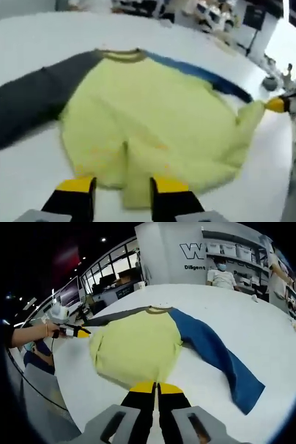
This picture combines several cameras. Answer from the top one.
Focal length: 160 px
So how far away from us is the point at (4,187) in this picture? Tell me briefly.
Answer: I'd say 11.0 centimeters.
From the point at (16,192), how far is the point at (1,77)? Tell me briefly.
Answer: Close to 28.2 centimeters.
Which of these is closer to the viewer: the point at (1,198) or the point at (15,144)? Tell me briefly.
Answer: Looks like the point at (1,198).
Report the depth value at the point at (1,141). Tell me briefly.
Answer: I'd say 14.1 centimeters.
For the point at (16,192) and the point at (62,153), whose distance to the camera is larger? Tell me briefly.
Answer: The point at (62,153), by depth.
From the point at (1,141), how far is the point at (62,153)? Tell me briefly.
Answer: I get 9.6 centimeters.
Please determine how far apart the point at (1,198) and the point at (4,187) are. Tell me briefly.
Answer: It's about 1.6 centimeters.
